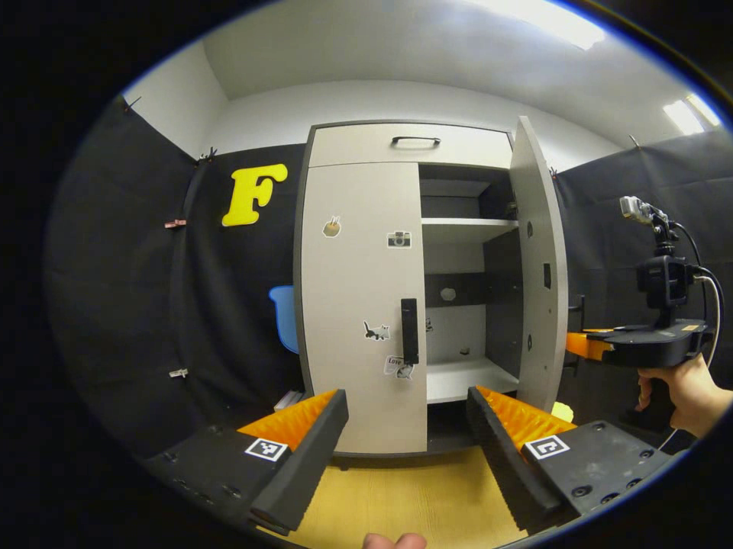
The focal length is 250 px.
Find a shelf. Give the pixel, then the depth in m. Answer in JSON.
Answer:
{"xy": [467, 226], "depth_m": 0.540}

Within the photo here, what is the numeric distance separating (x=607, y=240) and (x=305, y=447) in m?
1.306

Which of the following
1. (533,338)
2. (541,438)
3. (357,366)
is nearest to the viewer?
(541,438)

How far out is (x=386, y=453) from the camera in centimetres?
48.6

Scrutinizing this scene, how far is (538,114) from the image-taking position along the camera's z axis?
3.424 feet

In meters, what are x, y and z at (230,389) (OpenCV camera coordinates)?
(-0.652, 0.583, 0.886)

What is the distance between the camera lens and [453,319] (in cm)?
76.2

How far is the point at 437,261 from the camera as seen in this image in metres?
0.774

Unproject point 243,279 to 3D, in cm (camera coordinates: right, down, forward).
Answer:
(-51.1, 2.1, 92.4)

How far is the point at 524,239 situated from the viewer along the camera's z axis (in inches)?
17.83

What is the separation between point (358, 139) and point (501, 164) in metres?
0.369

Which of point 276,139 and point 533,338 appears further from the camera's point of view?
point 276,139

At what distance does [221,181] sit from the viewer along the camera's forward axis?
3.070 feet

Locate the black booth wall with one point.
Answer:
(139, 290)

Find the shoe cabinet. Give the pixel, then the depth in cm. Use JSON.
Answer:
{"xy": [406, 145], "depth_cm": 51.7}

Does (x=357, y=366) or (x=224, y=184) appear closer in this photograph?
(x=357, y=366)

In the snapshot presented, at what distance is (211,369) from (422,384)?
949 mm

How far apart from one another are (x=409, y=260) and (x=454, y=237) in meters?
0.260

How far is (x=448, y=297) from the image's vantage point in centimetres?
76.5

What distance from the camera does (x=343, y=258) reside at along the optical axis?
50.1cm

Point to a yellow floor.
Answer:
(406, 496)
